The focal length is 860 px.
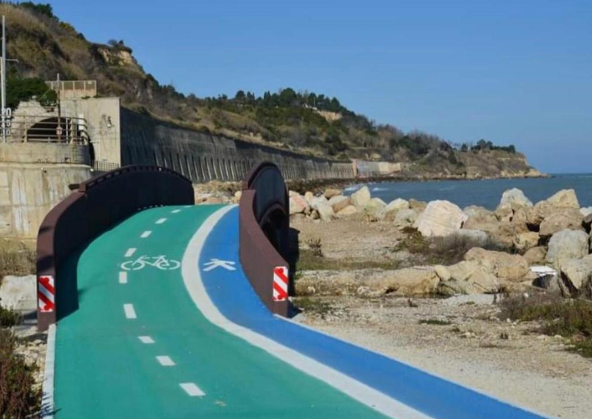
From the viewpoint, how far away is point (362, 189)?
51.6 m

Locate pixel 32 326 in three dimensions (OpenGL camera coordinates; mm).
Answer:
(-5046, -2245, -16375)

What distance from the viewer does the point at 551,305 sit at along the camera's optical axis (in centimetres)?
1718

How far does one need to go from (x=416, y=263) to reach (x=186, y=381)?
2106 cm

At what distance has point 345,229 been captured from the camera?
139 feet

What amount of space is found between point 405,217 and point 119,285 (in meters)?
26.6

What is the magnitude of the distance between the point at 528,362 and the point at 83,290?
373 inches

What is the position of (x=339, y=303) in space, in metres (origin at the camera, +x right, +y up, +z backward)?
(1.09, -2.34, -21.28)

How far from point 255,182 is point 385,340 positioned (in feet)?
37.8

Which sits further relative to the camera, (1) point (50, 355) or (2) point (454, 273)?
(2) point (454, 273)

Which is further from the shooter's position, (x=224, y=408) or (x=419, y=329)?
(x=419, y=329)

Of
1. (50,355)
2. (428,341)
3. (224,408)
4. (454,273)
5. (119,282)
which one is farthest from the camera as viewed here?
(454,273)

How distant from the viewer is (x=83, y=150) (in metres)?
29.5

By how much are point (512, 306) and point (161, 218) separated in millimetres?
12228

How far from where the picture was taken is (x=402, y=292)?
78.1ft

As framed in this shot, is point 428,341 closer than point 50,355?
No

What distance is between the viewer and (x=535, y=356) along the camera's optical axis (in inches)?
519

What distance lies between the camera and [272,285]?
16.6m

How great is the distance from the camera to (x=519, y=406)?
8088 millimetres

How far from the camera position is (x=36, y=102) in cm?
4783

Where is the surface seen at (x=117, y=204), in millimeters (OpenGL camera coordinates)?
(-5397, 152, -25979)

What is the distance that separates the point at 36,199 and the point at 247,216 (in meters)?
9.54

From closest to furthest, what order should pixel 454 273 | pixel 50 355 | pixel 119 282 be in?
pixel 50 355
pixel 119 282
pixel 454 273
